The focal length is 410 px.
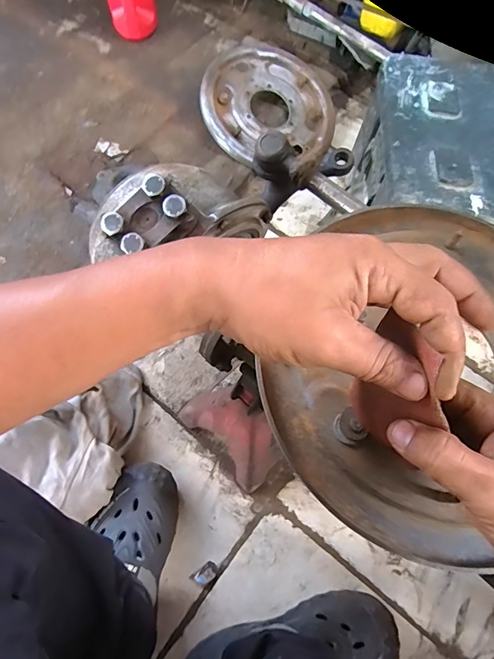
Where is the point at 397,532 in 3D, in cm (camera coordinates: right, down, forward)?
(11.0, 14.8, 30.0)

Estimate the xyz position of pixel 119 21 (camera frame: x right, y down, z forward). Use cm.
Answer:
(-28.7, -69.3, 92.1)

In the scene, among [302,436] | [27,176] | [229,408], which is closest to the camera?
[302,436]

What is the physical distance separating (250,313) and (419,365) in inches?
3.40

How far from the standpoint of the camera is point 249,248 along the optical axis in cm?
19.0

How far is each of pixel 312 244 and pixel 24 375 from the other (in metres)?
0.140

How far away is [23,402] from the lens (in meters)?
0.189

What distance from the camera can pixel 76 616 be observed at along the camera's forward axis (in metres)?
0.347

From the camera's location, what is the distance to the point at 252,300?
0.183 meters

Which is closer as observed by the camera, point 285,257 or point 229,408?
point 285,257

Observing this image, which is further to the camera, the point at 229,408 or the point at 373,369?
the point at 229,408

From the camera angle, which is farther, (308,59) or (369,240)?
(308,59)

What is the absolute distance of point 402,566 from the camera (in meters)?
0.603

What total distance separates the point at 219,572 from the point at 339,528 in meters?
0.186

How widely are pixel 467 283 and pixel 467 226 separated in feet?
0.729

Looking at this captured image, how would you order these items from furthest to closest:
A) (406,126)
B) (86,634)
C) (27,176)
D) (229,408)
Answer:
1. (27,176)
2. (406,126)
3. (229,408)
4. (86,634)

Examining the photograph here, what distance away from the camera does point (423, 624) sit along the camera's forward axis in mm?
574

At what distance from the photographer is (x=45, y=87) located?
89.7 cm

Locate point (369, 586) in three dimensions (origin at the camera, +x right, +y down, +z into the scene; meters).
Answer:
(0.173, 0.364, 0.581)

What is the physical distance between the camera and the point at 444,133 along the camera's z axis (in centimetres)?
64.6

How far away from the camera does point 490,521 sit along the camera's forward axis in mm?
199

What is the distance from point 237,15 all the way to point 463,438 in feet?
3.759

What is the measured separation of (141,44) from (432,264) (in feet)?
3.360
